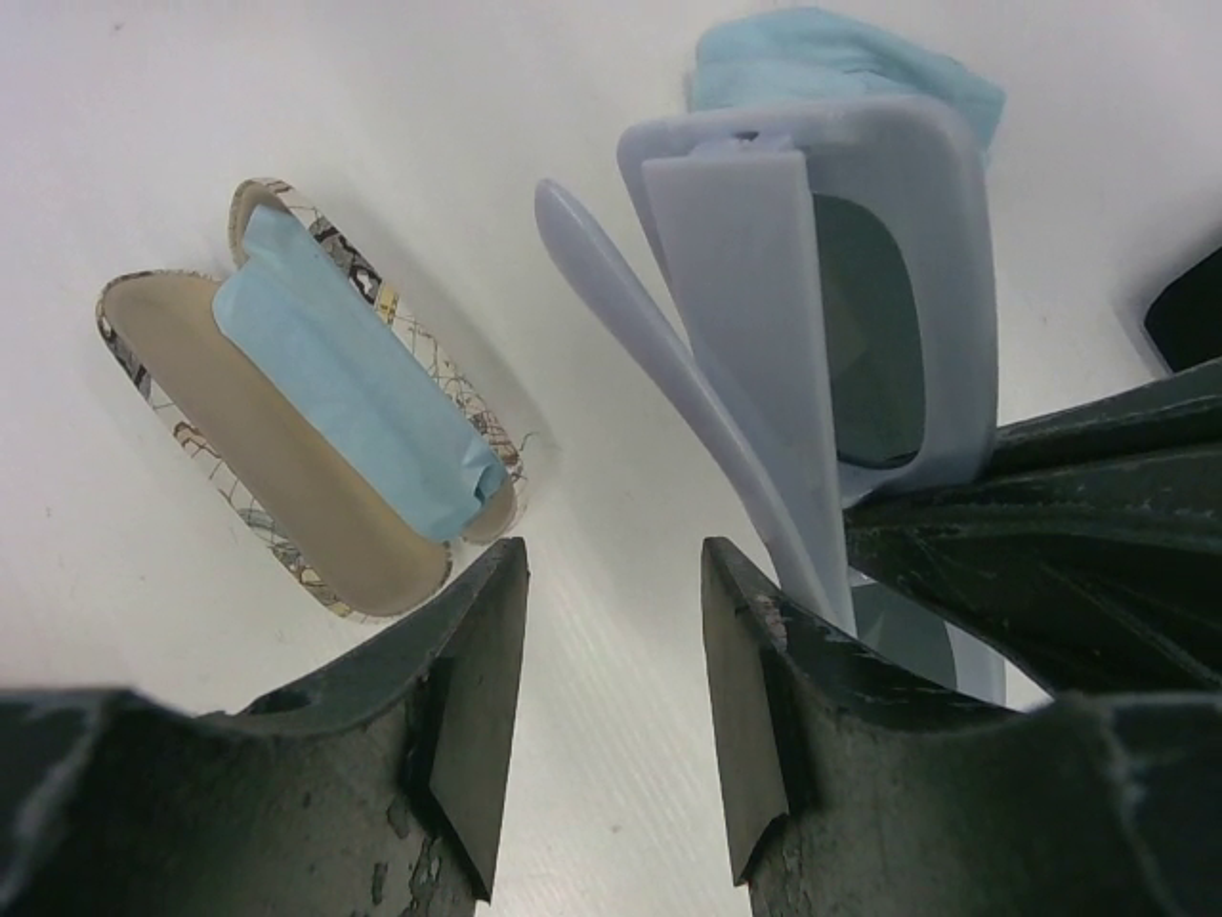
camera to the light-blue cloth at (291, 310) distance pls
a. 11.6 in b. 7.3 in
a
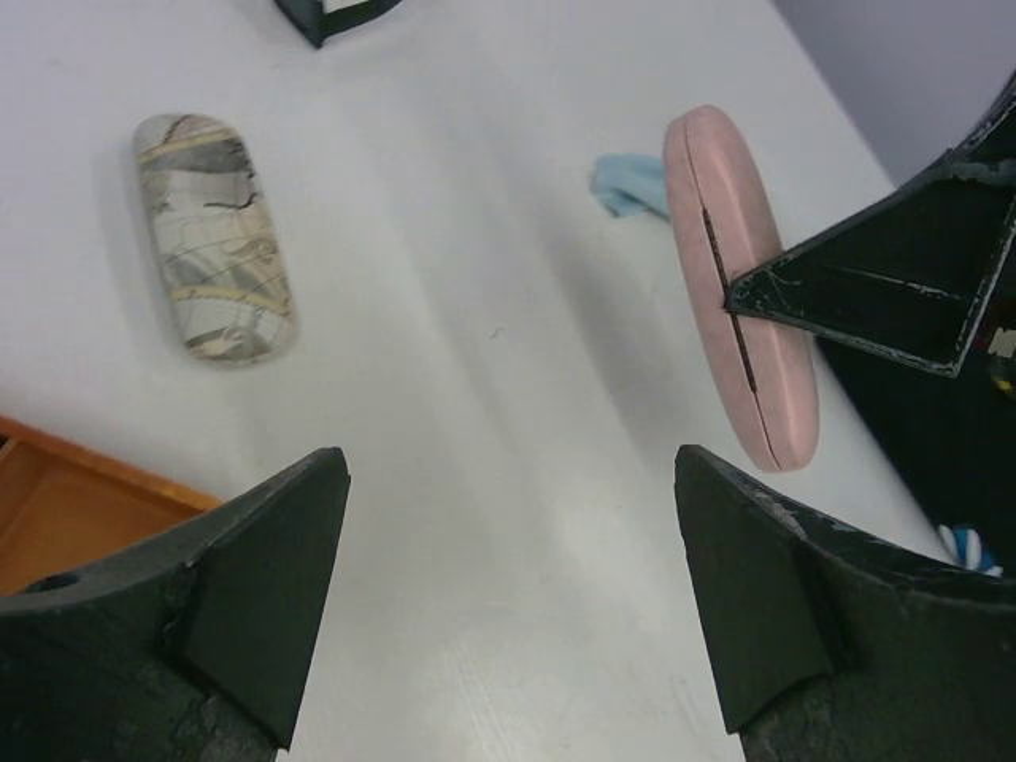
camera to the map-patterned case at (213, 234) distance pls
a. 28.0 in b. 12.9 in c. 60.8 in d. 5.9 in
b
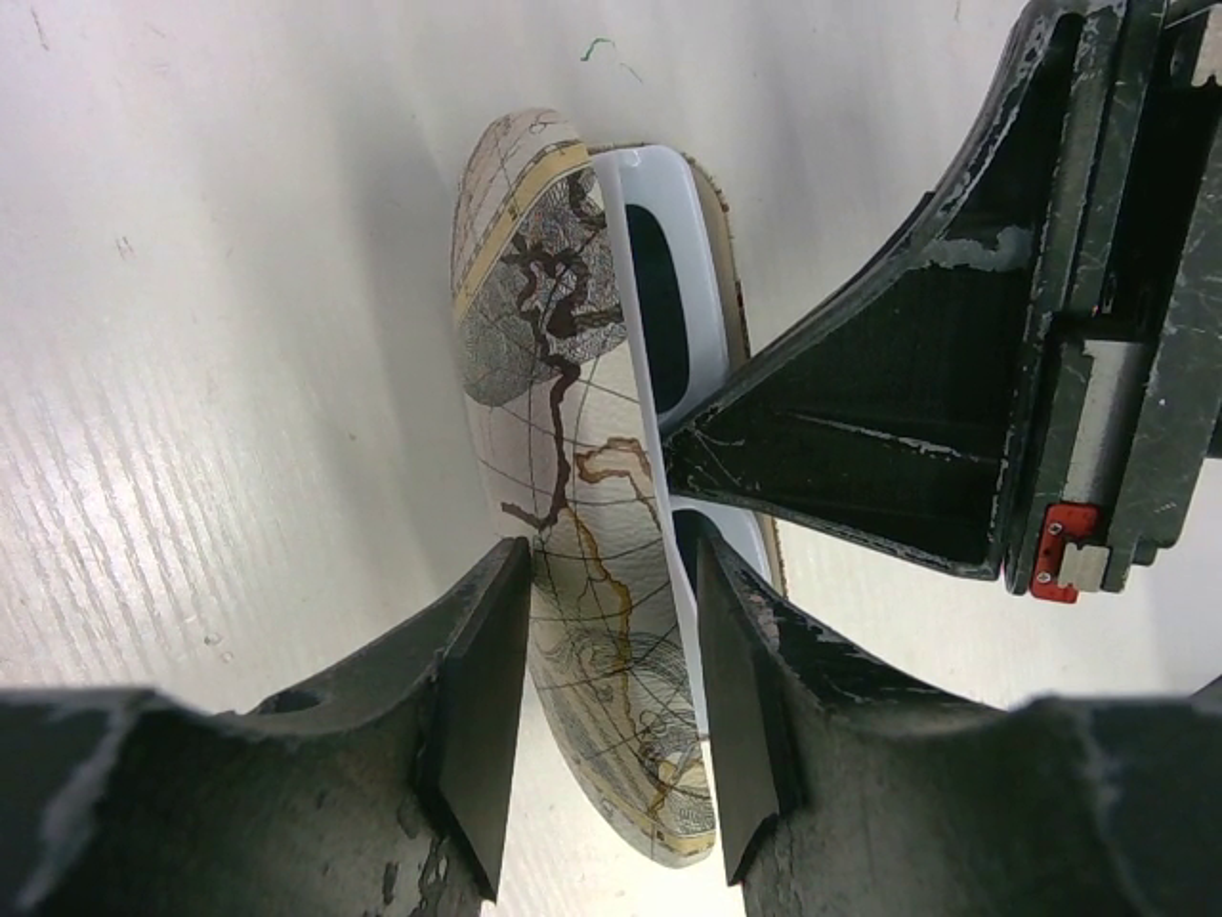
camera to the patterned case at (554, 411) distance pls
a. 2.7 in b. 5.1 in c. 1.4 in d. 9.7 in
b
